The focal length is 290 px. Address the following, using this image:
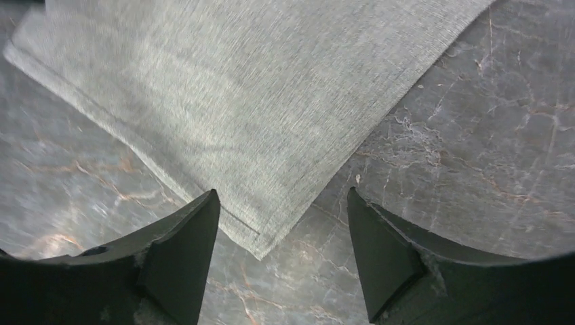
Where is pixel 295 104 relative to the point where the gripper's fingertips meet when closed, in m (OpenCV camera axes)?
(0.009, -0.058, 0.058)

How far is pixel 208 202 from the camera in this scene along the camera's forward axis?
12.6 centimetres

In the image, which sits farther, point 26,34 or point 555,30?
point 26,34

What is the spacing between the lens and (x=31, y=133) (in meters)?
0.243

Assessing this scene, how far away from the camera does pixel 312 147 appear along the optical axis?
209 mm

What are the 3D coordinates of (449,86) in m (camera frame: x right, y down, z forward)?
(0.108, -0.051, 0.192)

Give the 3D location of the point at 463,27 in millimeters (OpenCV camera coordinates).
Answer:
(114, -87, 186)

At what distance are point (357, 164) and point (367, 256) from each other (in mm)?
103

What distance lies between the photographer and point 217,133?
0.218 metres

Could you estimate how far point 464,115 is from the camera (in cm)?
19.3

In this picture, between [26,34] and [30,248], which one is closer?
[26,34]

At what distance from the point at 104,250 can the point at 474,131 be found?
21.3 cm

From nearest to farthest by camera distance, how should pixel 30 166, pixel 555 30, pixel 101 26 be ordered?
pixel 555 30 < pixel 101 26 < pixel 30 166

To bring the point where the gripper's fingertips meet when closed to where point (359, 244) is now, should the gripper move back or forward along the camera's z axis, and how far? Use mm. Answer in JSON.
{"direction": "back", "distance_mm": 23}

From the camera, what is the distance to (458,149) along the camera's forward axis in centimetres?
19.6

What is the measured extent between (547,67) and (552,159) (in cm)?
5.9

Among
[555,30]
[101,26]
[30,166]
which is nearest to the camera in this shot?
[555,30]

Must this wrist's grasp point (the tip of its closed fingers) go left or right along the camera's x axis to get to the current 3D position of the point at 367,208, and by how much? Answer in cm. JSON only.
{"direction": "right", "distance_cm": 3.4}

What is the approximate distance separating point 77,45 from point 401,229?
0.867 ft

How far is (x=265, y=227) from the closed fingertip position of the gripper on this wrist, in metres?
0.080

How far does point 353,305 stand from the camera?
0.221 meters

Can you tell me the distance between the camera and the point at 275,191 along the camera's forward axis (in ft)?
0.713

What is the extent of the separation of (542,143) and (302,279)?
0.188 meters

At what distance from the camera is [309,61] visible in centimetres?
20.2

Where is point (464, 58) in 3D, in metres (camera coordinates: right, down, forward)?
(0.116, -0.068, 0.188)

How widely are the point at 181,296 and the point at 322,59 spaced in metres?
0.167

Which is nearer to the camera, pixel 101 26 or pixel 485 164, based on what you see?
pixel 485 164
